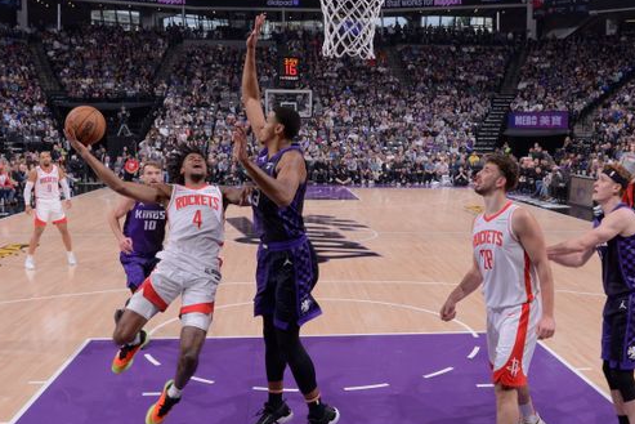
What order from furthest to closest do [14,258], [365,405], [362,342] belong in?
1. [14,258]
2. [362,342]
3. [365,405]

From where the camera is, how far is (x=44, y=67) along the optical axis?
35.4 meters

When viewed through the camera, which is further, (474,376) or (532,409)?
(474,376)

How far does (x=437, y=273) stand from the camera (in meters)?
11.0

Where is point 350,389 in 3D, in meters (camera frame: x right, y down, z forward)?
(0.27, 1.40, 5.88)

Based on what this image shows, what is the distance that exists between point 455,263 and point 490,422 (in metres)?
6.82

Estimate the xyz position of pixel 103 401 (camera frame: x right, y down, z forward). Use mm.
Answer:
(-1588, 1411, 5635)

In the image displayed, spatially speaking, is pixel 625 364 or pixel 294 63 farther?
pixel 294 63

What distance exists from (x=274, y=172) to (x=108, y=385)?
256 cm

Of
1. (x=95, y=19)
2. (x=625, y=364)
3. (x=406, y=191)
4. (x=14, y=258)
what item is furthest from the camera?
(x=95, y=19)

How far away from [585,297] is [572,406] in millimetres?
4308

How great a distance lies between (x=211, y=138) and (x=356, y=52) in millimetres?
20115

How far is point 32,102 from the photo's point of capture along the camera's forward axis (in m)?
31.9

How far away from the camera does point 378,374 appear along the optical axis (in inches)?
247

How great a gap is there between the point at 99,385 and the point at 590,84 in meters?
30.6

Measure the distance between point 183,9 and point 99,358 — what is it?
128ft

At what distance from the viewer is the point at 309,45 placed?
38794mm

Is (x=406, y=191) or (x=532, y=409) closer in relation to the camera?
(x=532, y=409)

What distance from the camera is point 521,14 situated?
1602 inches

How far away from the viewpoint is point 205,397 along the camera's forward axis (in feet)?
18.7

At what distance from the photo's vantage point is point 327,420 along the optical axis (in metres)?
4.80

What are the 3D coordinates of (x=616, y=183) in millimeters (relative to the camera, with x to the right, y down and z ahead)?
(1776, -168, 4386)

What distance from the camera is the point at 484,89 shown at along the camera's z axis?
1388 inches
